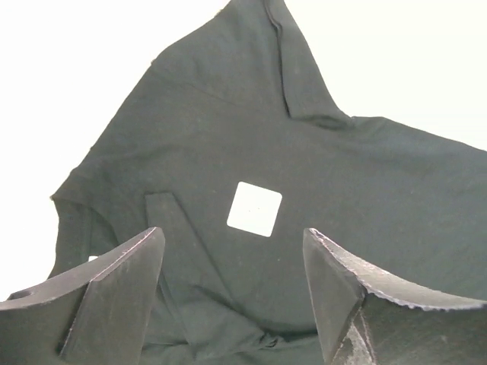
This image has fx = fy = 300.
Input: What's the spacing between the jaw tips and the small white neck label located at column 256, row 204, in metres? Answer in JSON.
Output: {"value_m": 0.183}
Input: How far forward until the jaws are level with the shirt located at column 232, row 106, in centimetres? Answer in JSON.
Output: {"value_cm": 20.0}
